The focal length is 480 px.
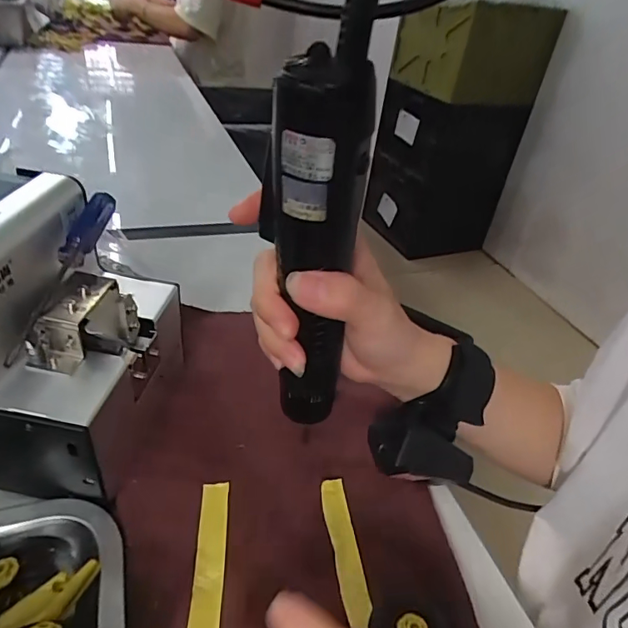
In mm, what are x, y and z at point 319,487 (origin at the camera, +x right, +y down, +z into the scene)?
(3, 109, 304)

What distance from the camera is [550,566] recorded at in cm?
31.7

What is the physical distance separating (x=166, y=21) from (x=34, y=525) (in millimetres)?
1320

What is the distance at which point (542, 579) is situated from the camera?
0.321 meters

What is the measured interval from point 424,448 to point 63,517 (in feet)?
0.680

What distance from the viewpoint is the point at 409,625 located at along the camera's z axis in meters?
0.225

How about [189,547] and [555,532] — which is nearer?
[189,547]

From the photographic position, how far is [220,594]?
0.825ft

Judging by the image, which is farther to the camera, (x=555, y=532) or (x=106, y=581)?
(x=555, y=532)

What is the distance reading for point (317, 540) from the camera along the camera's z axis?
27.9 cm

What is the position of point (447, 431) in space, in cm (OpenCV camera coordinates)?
(8.4, 7.4, 30.5)

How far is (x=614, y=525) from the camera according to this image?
0.275 m

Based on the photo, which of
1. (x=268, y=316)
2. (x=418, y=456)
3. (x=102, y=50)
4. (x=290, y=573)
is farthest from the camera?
(x=102, y=50)

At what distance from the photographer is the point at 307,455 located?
1.066ft

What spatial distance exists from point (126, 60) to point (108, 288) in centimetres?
117.8

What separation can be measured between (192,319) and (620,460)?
0.318 m

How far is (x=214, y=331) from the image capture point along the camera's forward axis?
0.411 meters

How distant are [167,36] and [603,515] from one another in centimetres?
143.0

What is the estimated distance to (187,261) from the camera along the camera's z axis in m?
0.504

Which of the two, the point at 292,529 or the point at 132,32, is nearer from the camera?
the point at 292,529

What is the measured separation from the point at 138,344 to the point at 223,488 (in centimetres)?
10.1

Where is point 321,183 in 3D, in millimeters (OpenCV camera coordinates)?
(3, -51, 188)

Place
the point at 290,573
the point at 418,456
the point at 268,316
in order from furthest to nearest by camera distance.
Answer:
the point at 418,456 → the point at 290,573 → the point at 268,316
